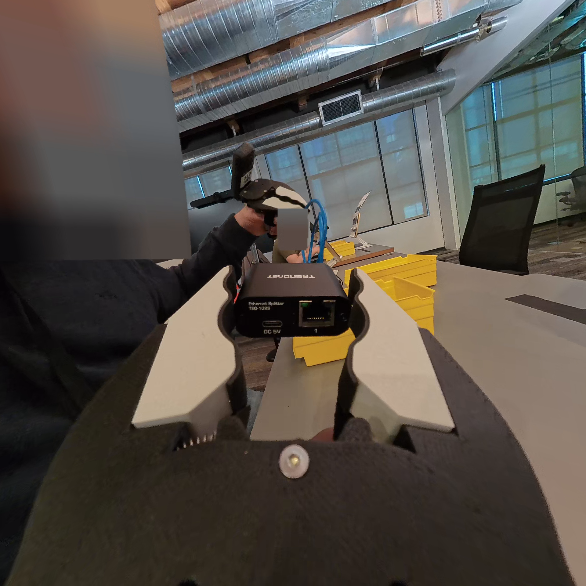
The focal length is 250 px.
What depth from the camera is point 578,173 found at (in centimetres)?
394.0

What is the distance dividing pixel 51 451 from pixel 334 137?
574.1 centimetres

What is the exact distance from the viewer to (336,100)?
394.5 centimetres

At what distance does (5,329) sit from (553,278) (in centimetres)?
103.1

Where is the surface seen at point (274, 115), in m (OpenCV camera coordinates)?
(-0.328, -3.197, 4.437)

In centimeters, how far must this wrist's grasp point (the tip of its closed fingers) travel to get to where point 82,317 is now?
29.4

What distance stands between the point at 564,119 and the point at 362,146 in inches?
133.24

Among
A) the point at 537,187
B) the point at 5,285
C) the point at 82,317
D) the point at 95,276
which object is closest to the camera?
the point at 5,285

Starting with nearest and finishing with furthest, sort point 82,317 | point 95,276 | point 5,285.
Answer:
point 5,285 < point 82,317 < point 95,276

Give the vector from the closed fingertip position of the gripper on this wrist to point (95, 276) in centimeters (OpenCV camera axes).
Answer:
(-27.3, -0.8, 18.6)

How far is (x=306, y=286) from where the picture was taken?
117mm

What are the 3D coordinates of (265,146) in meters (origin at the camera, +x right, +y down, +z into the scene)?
(-0.489, -2.628, 4.405)

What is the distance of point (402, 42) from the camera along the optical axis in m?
2.748

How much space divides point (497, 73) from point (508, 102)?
67.4 cm

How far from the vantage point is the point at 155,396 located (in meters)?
0.065

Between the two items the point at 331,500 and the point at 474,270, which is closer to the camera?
the point at 331,500

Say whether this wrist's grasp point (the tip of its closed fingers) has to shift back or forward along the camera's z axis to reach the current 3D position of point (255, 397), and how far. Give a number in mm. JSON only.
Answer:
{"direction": "forward", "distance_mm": 344}

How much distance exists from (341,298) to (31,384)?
11.78 inches

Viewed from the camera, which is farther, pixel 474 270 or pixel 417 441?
pixel 474 270

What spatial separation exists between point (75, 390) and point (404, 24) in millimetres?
4057

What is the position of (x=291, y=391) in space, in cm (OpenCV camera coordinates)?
(-0.3, 18.1, 45.0)

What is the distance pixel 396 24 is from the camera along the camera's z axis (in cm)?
263.2

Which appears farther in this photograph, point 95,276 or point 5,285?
point 95,276

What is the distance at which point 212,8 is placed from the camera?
204.1cm

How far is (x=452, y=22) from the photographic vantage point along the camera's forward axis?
8.741 feet

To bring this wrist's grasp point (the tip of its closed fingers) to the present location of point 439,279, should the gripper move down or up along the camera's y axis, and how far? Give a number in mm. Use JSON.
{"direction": "up", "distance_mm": 35}

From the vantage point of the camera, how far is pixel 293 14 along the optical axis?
2151mm
